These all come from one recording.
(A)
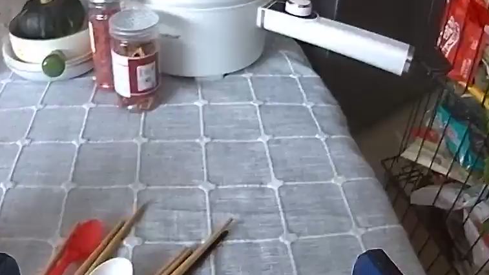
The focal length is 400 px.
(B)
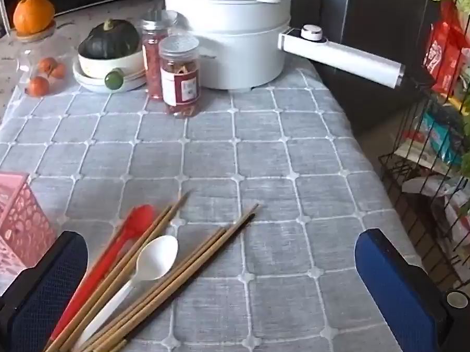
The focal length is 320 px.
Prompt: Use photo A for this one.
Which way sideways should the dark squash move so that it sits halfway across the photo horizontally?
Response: right

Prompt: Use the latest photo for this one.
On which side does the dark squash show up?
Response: left

